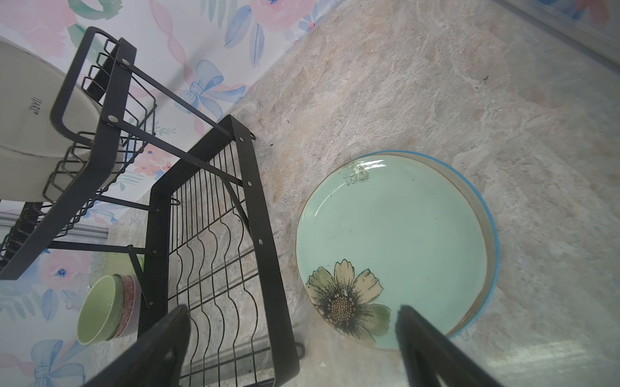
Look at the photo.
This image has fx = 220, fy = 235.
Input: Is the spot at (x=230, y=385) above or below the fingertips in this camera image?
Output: Below
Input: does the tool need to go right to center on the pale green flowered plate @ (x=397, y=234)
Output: Yes
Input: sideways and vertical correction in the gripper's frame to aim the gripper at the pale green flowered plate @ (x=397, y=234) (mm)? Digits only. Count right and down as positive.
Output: 125, 67
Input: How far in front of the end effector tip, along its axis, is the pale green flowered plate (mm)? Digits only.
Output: 144
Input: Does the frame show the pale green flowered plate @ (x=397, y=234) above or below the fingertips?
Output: Above
